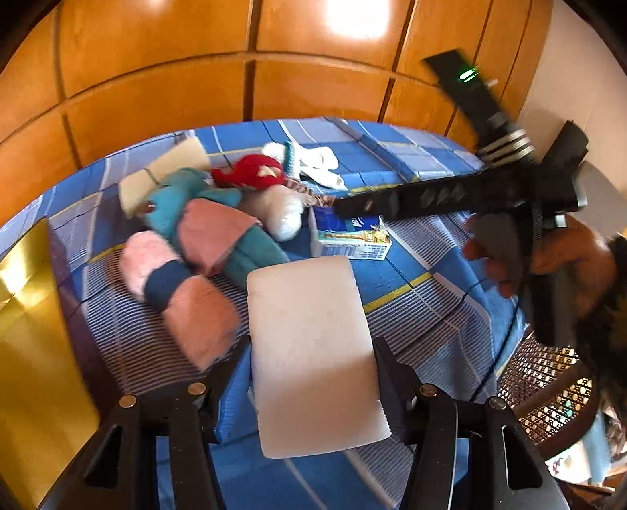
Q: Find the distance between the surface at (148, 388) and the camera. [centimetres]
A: The surface at (148, 388) appears at a camera distance of 13 cm.
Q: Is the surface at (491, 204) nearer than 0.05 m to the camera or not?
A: No
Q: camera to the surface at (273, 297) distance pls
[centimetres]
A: The depth of the surface at (273, 297) is 13 cm.
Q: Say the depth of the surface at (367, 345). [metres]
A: In this image, the depth of the surface at (367, 345) is roughly 0.11 m.
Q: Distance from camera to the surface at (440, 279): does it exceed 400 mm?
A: No
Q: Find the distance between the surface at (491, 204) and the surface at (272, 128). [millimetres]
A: Measured point to point, the surface at (491, 204) and the surface at (272, 128) are 419 mm apart.
